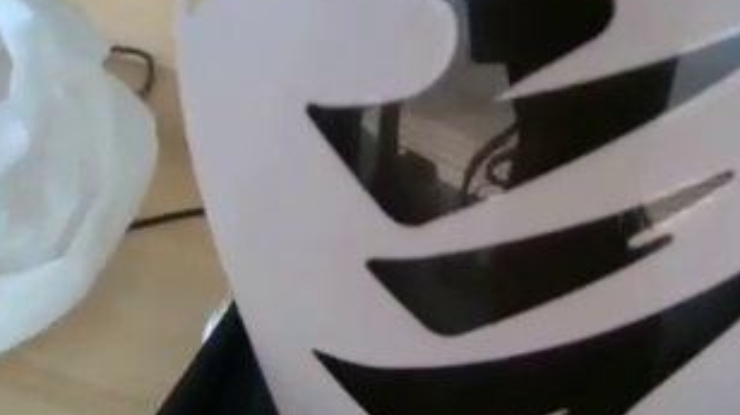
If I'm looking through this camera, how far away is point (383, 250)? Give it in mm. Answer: 65 millimeters
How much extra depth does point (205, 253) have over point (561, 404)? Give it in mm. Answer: 422 millimeters
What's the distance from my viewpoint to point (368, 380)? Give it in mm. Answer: 71 millimeters
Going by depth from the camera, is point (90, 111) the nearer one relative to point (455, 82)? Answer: no
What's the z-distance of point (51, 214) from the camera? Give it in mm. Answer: 375 millimeters
